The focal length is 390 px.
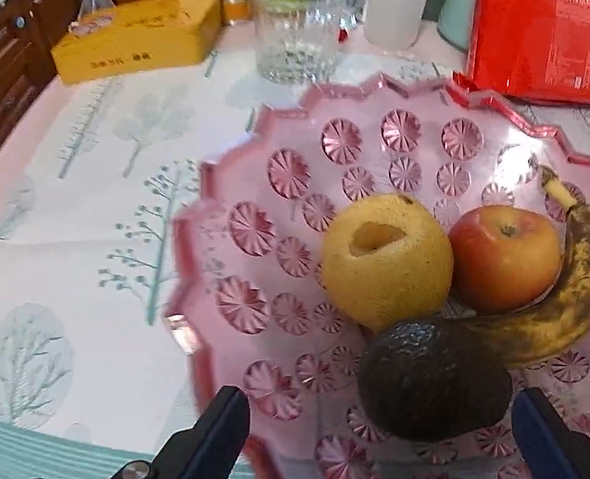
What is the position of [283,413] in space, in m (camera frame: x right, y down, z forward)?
(-0.007, 0.069, 0.148)

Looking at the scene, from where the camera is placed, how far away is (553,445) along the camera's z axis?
6.8 cm

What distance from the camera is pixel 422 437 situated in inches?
5.52

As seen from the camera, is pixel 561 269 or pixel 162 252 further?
pixel 162 252

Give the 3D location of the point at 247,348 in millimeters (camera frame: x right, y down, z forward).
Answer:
(-21, 46, 165)

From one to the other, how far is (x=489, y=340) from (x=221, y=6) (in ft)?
1.488

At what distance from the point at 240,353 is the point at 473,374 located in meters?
0.098

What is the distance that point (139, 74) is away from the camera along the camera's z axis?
0.375 metres

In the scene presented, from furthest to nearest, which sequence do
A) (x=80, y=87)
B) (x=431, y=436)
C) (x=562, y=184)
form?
(x=80, y=87) → (x=562, y=184) → (x=431, y=436)

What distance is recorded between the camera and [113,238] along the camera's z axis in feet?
0.844

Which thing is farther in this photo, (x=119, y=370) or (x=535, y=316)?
(x=119, y=370)

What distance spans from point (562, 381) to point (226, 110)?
1.062 ft

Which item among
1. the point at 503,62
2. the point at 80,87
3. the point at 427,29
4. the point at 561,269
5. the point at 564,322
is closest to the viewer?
the point at 564,322

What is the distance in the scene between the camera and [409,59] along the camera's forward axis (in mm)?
387

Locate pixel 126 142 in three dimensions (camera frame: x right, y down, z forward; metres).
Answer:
(-0.148, -0.086, 0.312)

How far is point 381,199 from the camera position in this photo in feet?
0.641

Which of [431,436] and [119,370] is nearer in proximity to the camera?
[431,436]

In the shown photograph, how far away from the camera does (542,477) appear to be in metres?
0.070

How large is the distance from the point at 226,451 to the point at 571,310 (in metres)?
0.184

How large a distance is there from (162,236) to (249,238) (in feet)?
0.286

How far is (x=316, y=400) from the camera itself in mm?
166

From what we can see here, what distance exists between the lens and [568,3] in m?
0.262

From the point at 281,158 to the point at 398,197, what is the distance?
72 mm
